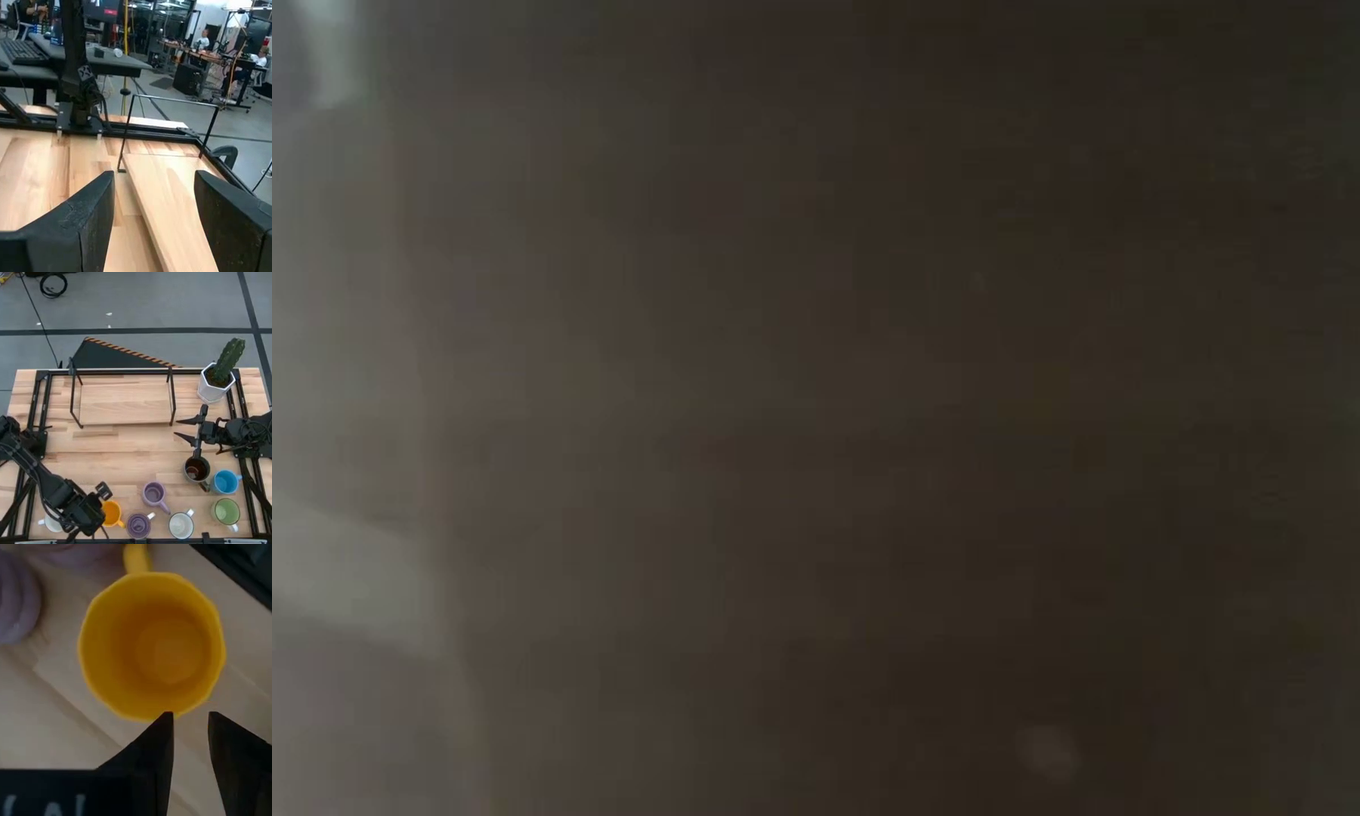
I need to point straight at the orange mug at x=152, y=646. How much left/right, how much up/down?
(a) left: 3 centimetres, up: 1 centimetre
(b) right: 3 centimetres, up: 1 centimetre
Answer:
a
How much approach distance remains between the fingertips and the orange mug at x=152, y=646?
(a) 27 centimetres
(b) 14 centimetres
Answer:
b
